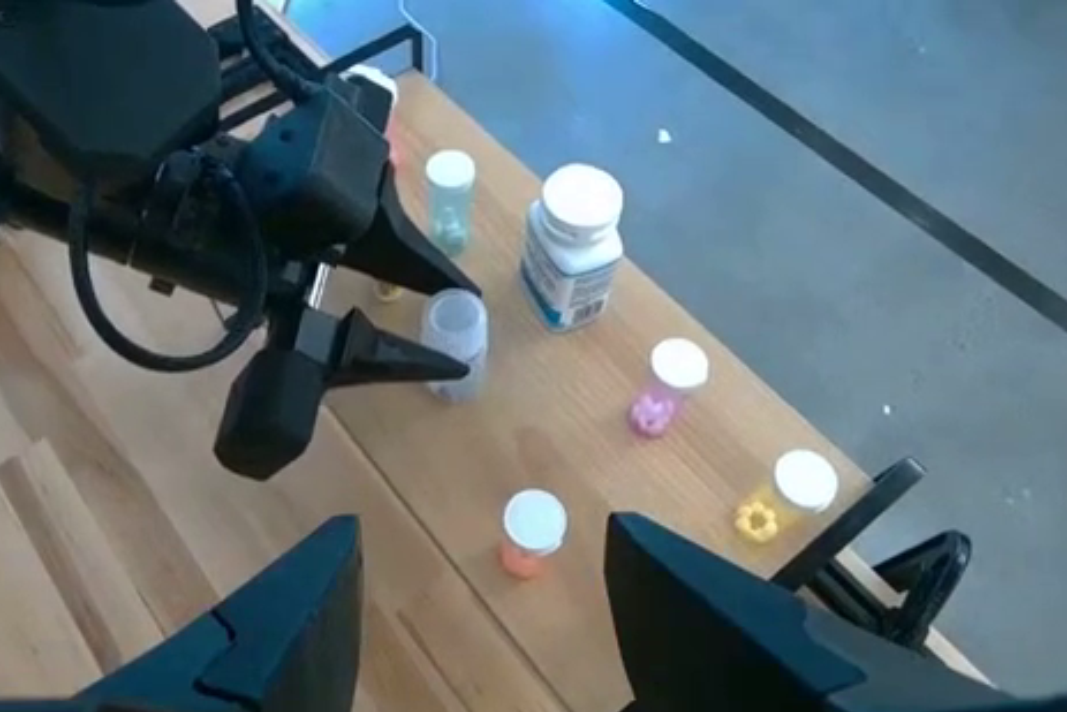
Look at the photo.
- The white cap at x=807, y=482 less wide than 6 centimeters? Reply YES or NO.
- YES
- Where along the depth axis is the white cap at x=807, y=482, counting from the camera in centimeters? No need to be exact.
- Approximately 32 centimeters
